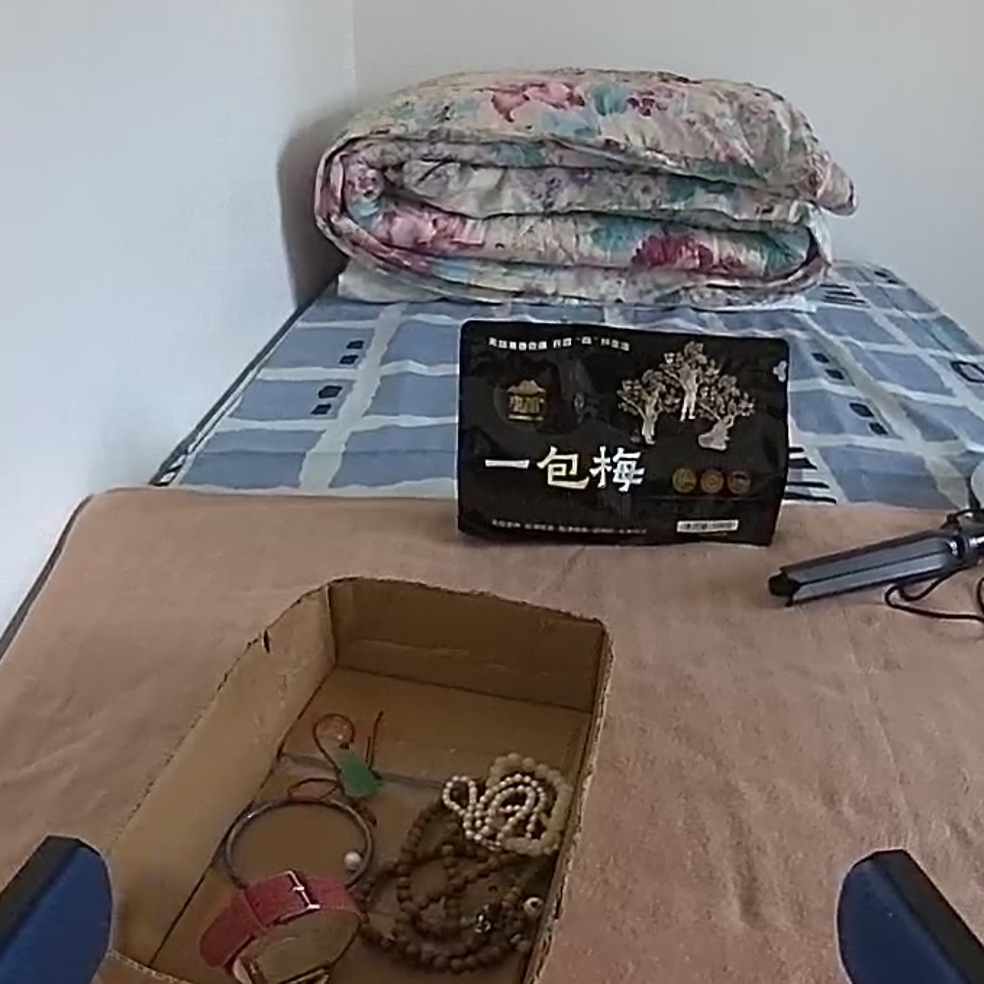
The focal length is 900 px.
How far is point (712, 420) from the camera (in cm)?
60.6
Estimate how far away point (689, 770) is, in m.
0.453
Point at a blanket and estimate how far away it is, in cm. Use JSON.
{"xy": [515, 184], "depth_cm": 111.4}
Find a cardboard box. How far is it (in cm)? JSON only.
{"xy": [465, 681], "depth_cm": 50.2}
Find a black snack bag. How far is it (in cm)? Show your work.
Location: (594, 432)
Edge pixels: (617, 541), (628, 331)
Size in the image = sqrt((628 - 617)**2 + (541 - 331)**2) = 210 px
True size ~ 14.7 cm
Distance from the camera = focal length * true size / size in the image = 900 * 14.7 / 210 = 63.0 cm
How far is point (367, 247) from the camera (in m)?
1.141
